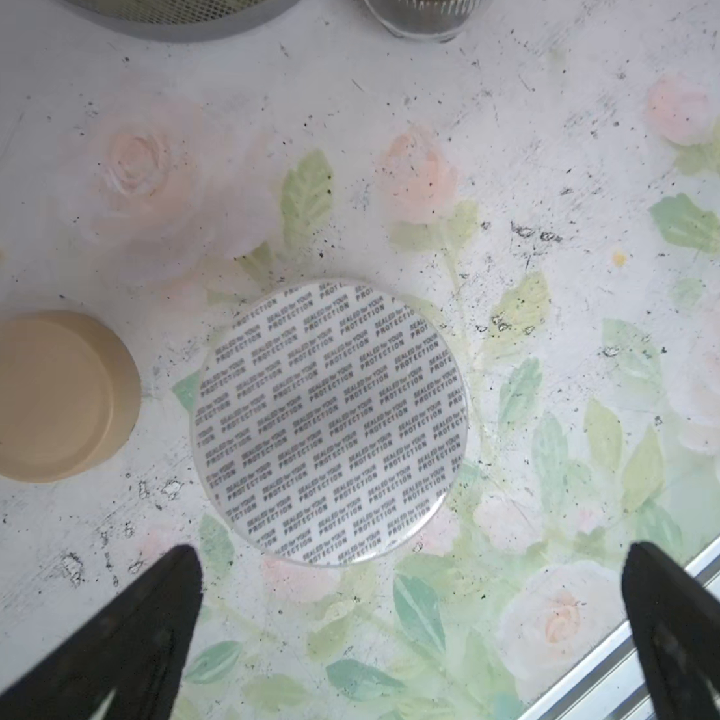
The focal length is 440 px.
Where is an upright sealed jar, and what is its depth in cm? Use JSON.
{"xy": [328, 420], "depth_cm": 13.3}
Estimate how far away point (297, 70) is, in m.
0.24
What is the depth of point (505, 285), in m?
0.25
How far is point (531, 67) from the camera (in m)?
0.25
